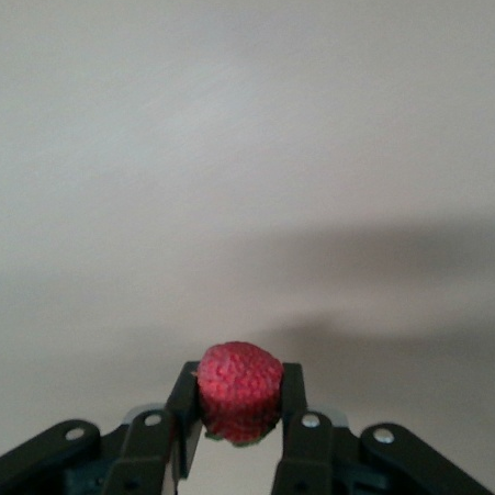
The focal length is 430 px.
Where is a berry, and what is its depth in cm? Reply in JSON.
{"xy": [239, 377], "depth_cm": 13.4}
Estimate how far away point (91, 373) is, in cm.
23.1
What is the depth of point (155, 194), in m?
0.215
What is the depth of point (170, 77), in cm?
20.7
